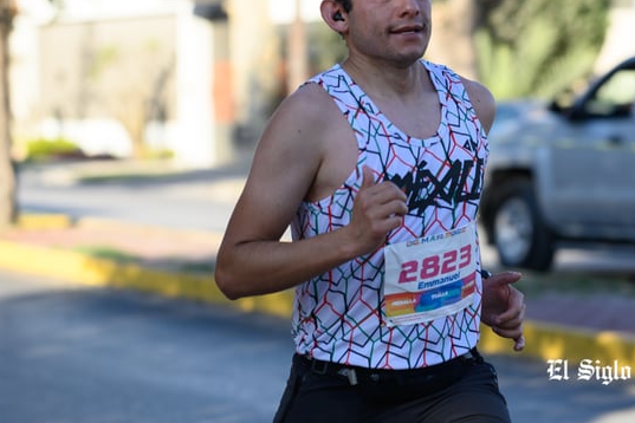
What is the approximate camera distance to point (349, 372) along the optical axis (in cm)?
363

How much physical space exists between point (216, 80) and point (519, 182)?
86.7ft

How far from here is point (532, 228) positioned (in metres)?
13.9

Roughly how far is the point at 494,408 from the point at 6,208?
14.2 metres

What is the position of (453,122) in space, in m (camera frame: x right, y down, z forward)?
(0.31, -0.20, 3.76)

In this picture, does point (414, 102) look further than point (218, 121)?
No

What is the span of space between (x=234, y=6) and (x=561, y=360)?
99.5 feet

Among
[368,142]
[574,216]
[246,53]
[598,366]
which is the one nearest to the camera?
[368,142]

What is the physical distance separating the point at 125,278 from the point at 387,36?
10.3 meters

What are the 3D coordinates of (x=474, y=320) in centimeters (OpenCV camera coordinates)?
(36, 25, 380)

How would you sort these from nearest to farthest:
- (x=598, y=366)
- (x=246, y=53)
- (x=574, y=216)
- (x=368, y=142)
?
(x=368, y=142), (x=598, y=366), (x=574, y=216), (x=246, y=53)

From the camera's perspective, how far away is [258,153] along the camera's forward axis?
3.58 metres

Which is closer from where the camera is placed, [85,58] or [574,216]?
[574,216]

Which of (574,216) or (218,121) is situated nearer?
(574,216)

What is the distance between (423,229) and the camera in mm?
3613

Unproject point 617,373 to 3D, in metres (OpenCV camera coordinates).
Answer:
(1.70, 0.92, 9.38)

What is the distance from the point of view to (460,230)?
3681mm

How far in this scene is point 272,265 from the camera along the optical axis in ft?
11.4

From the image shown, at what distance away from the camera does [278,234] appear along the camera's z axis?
3588mm

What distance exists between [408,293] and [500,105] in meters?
17.8

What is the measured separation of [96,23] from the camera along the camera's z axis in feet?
143

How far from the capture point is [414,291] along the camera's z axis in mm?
3585

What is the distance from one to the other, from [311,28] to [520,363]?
28.6 m
